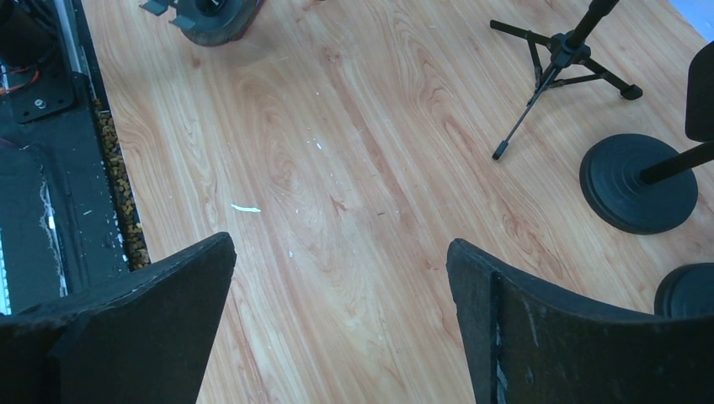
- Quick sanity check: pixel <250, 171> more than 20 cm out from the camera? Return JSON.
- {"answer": true}
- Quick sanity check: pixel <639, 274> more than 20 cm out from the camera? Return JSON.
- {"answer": true}
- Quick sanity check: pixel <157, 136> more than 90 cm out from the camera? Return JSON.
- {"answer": false}
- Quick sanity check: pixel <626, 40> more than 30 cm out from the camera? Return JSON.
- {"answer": true}
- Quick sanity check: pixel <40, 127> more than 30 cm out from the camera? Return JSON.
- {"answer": true}
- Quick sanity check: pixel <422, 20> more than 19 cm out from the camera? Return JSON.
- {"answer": true}
